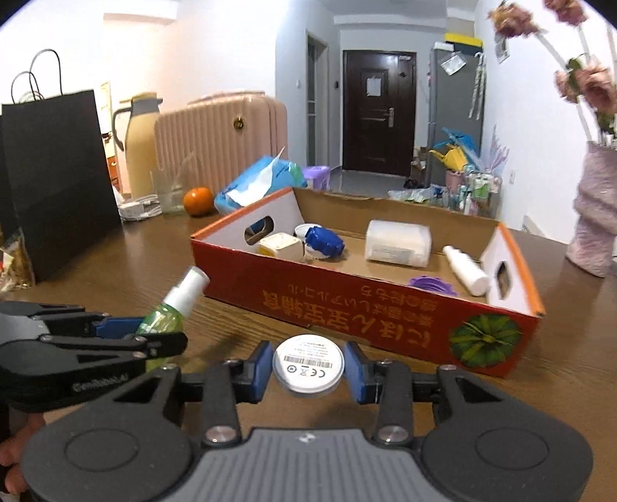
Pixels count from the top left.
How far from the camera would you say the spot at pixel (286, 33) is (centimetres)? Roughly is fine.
245 cm or so.
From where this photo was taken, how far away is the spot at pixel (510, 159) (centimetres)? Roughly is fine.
Around 150 cm.
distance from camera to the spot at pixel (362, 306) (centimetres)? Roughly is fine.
22 cm from the camera.
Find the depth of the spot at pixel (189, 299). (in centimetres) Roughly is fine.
Around 21 cm.
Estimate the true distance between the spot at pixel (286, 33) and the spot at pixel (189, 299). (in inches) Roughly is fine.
Around 127 in.
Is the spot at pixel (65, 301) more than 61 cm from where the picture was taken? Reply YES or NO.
NO.
